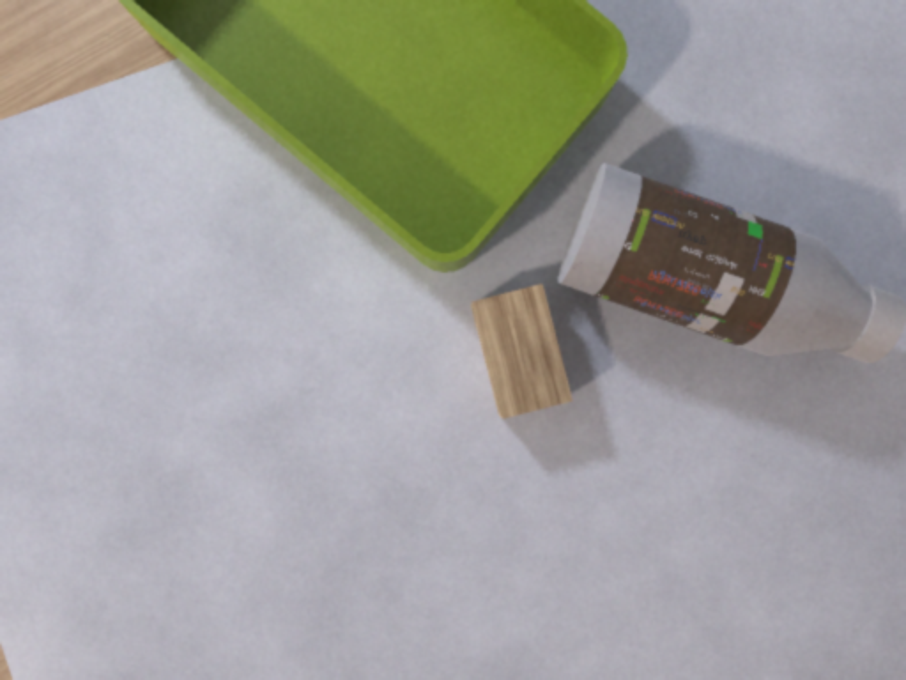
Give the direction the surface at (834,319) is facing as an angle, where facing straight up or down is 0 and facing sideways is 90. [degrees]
33 deg
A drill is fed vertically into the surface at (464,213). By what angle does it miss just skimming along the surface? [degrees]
90 deg
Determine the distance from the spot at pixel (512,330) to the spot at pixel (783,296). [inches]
4.1 in
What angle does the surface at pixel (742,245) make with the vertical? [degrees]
75 deg
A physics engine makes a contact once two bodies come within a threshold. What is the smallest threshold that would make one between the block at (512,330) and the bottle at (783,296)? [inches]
0.3 in
